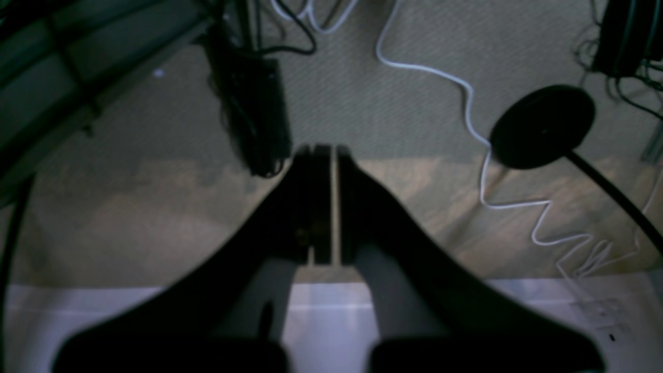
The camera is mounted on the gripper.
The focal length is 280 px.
closer one? pixel (272, 129) / pixel (186, 180) Pixel (272, 129).
How far does pixel (106, 233) lie from the point of view of this shot? 75.5 cm.
I want to know how far pixel (302, 28) is from the camera. 46.4 cm.
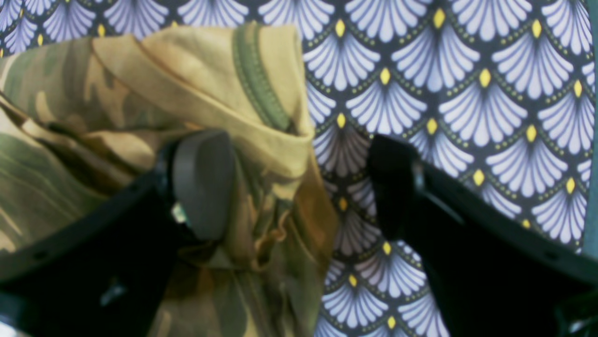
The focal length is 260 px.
How far does the shirt @ (262, 141) lie from the point of view of this shot? 10.0 cm.
I want to know how far pixel (154, 208) is from the camera. 7.0 cm.
